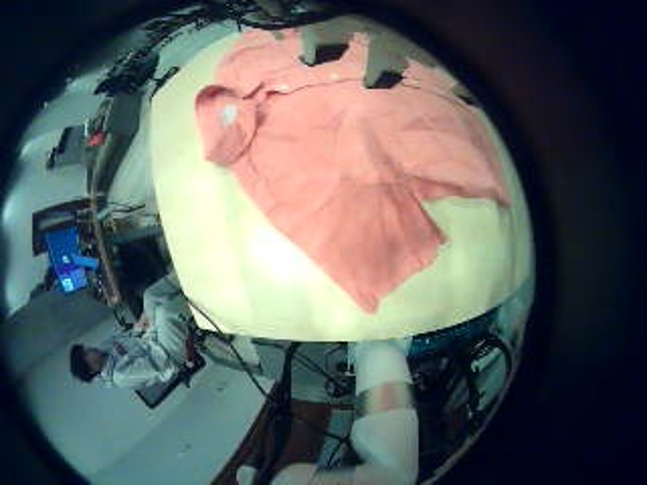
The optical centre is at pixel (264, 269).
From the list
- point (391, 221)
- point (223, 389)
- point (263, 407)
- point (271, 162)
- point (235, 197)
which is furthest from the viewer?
point (223, 389)

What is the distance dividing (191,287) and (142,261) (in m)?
1.636

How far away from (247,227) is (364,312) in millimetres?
224

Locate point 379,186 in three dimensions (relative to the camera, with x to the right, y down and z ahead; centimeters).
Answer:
(14.1, -10.2, 14.3)

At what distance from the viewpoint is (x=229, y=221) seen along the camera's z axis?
0.243 meters

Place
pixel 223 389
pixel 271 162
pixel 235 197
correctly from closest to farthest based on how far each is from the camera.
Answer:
pixel 271 162, pixel 235 197, pixel 223 389

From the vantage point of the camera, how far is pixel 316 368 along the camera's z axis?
1.234 feet

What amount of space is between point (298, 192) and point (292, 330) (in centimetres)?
22.5

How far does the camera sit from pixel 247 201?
220mm

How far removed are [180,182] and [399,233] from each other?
387 millimetres

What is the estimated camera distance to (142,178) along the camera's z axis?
1497 mm

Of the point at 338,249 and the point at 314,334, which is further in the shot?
the point at 314,334

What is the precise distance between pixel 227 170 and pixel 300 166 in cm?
11.8

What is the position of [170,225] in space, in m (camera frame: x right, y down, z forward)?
(-0.219, -0.102, 0.312)

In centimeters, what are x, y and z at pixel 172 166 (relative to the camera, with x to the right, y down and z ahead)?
(-20.1, -22.6, 25.9)

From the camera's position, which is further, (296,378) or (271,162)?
(296,378)

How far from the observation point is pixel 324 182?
169 millimetres

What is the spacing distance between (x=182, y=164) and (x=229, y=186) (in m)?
0.139

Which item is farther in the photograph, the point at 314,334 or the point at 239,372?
the point at 239,372

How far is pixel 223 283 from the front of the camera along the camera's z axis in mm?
293

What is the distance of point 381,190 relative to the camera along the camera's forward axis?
0.470 feet

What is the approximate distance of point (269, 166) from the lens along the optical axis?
18.7cm

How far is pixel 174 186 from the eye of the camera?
0.273m
